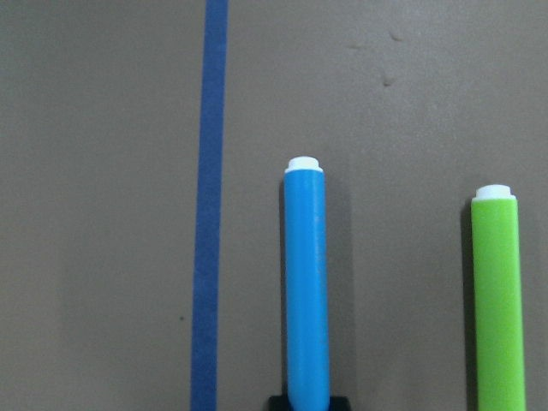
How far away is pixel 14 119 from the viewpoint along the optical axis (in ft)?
0.572

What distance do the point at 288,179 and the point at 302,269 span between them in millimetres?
35

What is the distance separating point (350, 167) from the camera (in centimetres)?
16.3

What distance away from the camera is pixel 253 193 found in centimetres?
16.4

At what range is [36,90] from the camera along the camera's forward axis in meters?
0.176

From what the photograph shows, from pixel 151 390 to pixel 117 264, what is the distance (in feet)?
0.170

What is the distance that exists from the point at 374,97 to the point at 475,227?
0.066 meters

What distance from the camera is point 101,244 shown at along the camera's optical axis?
164 millimetres

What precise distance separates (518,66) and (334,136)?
8.3cm

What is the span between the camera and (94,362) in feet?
0.517

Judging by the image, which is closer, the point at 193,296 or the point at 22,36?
the point at 193,296

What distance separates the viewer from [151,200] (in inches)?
6.53

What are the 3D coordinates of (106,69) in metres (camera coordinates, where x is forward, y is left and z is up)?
(0.175, 0.075, 0.060)

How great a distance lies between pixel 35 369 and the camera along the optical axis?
0.519 feet

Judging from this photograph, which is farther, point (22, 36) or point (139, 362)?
point (22, 36)

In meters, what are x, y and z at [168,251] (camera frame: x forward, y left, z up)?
(0.162, 0.044, -0.019)

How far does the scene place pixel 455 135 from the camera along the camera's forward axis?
0.534ft

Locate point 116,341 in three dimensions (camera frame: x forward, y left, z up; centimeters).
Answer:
(15.8, 6.4, -5.5)

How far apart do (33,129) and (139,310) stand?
0.092m

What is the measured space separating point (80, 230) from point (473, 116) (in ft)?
0.558
